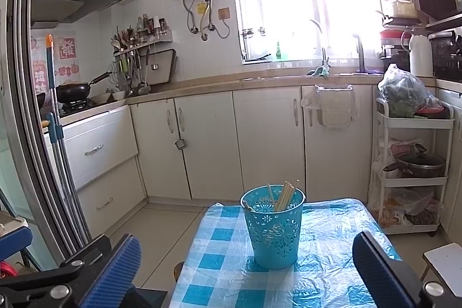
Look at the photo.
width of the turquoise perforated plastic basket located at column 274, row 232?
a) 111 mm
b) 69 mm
a)
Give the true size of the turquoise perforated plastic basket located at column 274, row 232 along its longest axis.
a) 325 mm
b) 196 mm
b)
